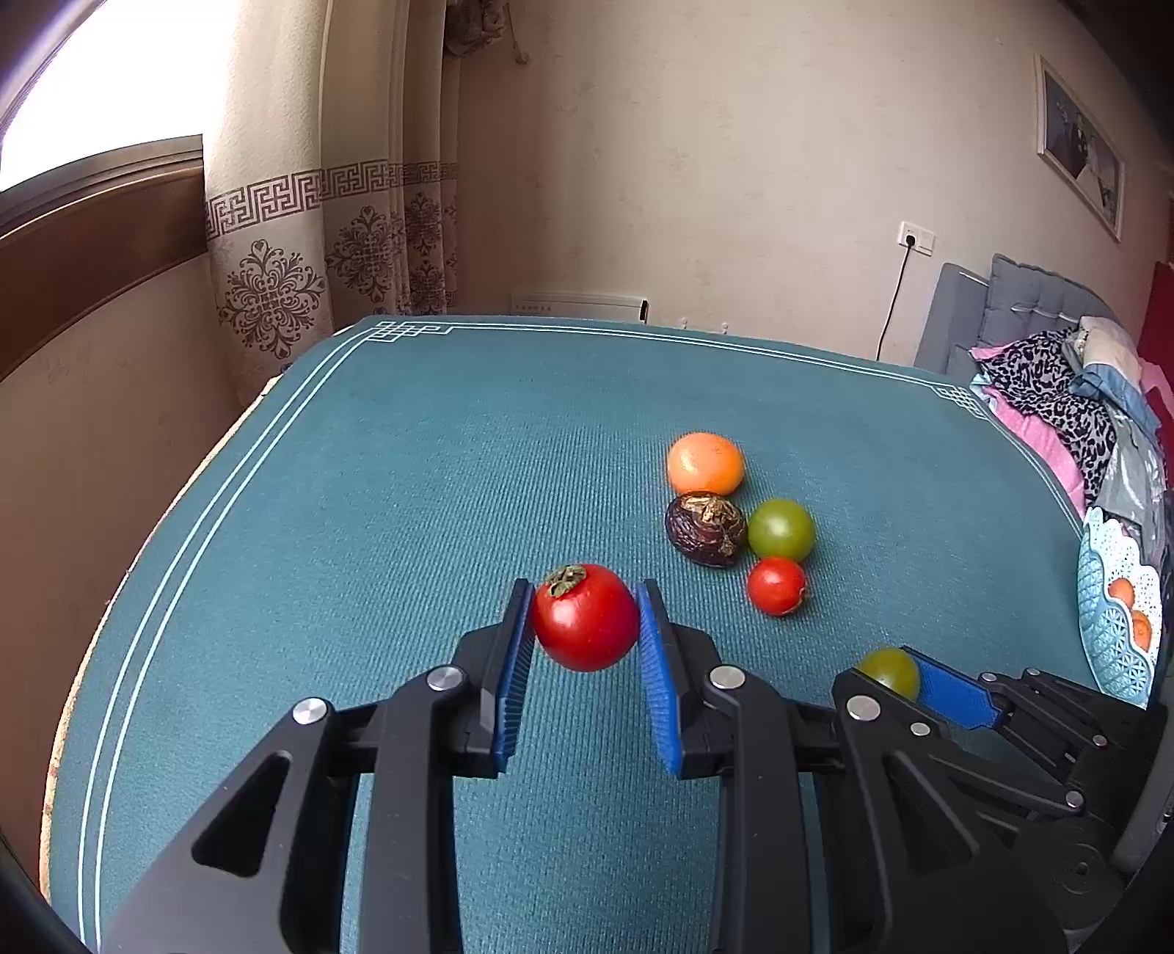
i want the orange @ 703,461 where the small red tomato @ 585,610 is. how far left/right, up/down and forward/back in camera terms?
left 0.062 m, down 0.042 m, back 0.121 m
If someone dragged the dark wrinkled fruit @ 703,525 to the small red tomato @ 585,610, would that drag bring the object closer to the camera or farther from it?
closer
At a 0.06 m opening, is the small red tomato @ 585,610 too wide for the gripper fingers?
no
